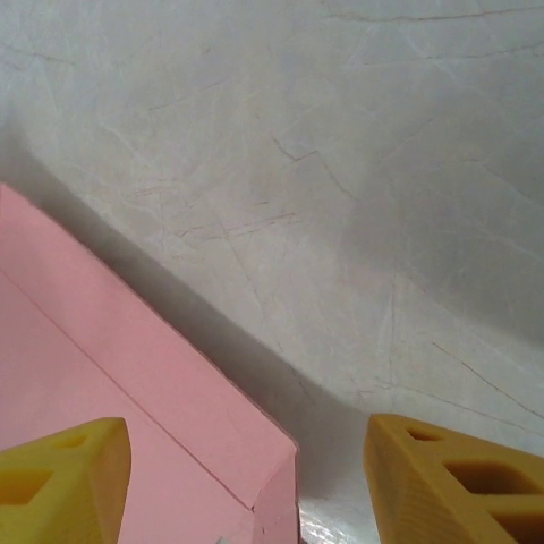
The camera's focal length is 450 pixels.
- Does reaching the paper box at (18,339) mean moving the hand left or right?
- Left, no doubt.
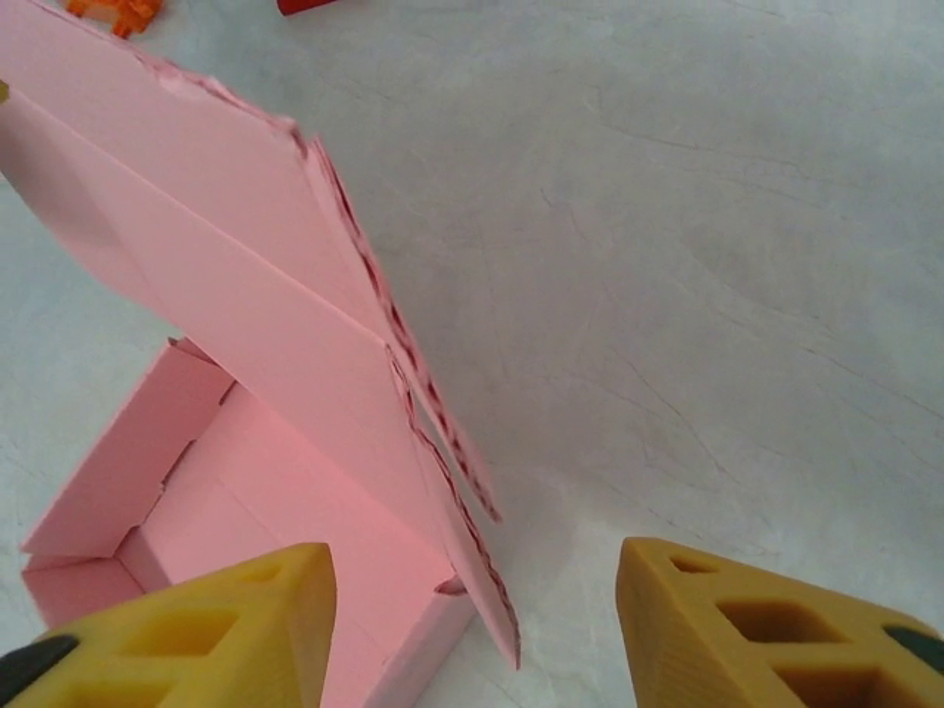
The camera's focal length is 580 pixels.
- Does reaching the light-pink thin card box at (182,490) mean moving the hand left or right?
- Left, no doubt.
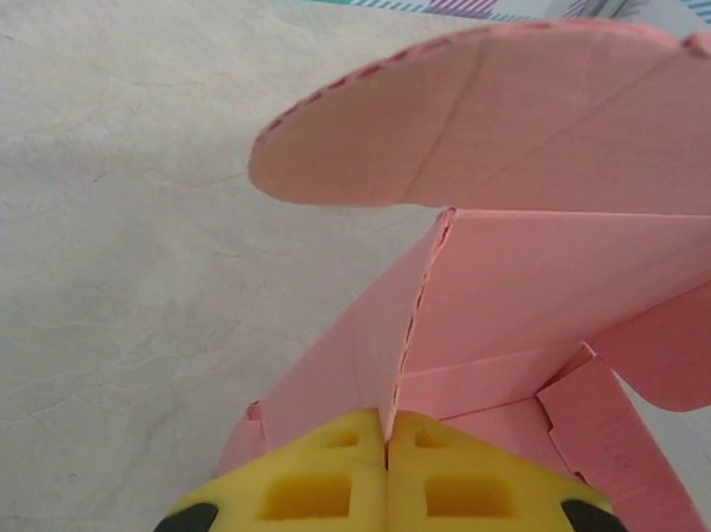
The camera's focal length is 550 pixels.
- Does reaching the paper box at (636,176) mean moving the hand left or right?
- Right, no doubt.
